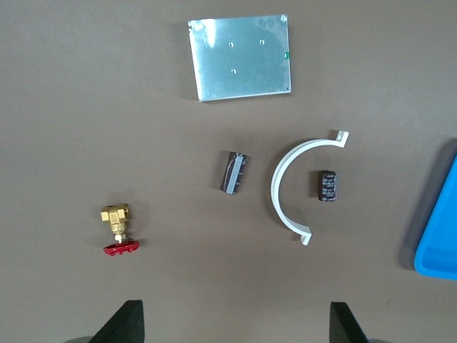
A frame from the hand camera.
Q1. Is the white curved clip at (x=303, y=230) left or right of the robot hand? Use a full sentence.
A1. Measured against the claw, the white curved clip at (x=303, y=230) lies right.

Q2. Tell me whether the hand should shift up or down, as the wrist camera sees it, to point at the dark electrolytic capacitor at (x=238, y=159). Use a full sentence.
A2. In the wrist camera image, pointing straight at the dark electrolytic capacitor at (x=238, y=159) requires the gripper to move up.

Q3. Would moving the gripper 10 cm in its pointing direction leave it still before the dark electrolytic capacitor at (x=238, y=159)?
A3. yep

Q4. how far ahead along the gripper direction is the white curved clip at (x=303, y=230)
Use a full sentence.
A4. In the pointing direction, the distance still to close between the jaws and the white curved clip at (x=303, y=230) is 37.6 cm.

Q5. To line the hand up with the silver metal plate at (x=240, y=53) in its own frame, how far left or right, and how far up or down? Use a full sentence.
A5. Aligning the claw with the silver metal plate at (x=240, y=53) in the end effector's frame takes 1.2 cm left and 23.3 cm up.

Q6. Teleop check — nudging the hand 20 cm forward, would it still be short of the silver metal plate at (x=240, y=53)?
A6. yep

